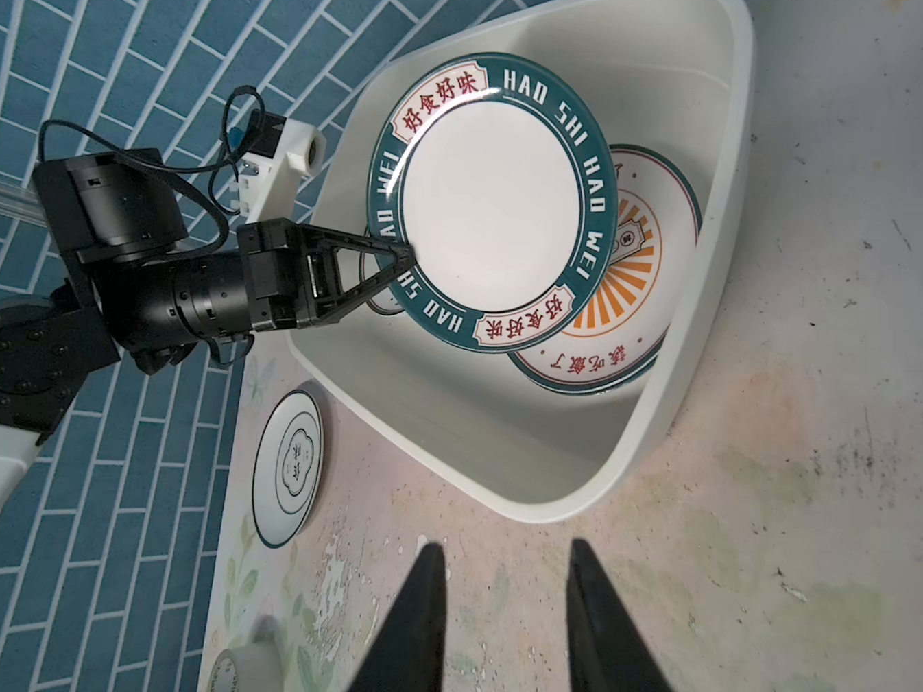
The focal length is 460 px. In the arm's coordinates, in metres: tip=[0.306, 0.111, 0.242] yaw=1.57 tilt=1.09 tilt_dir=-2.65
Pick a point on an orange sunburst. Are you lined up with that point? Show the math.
Orange sunburst: pixel (632, 296)
Where the gripper would land if lowered vertically: (781, 538)
Error right in the image ≈ -0.056 m
Error up in the image ≈ 0.146 m
Image right, in the arm's axes = (cos(yaw), sin(yaw)) = (cos(1.57), sin(1.57)) = (0.001, 1.000)
Image up, in the arm's axes = (-sin(yaw), cos(yaw)) = (-1.000, 0.001)
Move = error right × image right + error up × image up = -0.056 × (0.001, 1.000) + 0.146 × (-1.000, 0.001) = (-0.146, -0.056) m
Goal = tip + move = (0.306, 0.111) + (-0.146, -0.056) = (0.160, 0.055) m
Distance to move = √((-0.146)² + (-0.056)²) = 0.156 m
Lined up (within 0.02 m)? 0.156 ≥ 0.02, so no
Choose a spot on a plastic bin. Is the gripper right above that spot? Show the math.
Plastic bin: pixel (711, 267)
Where the gripper would land if lowered vertically: (781, 538)
Error right in the image ≈ 0.017 m, ignoring height (the point only appears left of the landing spot because of the viewpoint)
Error up in the image ≈ 0.114 m
Image right, in the arm's axes = (cos(yaw), sin(yaw)) = (cos(1.57), sin(1.57)) = (0.001, 1.000)
Image up, in the arm's axes = (-sin(yaw), cos(yaw)) = (-1.000, 0.001)
Move = error right × image right + error up × image up = 0.017 × (0.001, 1.000) + 0.114 × (-1.000, 0.001) = (-0.114, 0.017) m
Goal = tip + move = (0.306, 0.111) + (-0.114, 0.017) = (0.192, 0.128) m
Distance to move = √((-0.114)² + 0.017²) = 0.115 m
Lined up (within 0.02 m)? 0.115 ≥ 0.02, so no
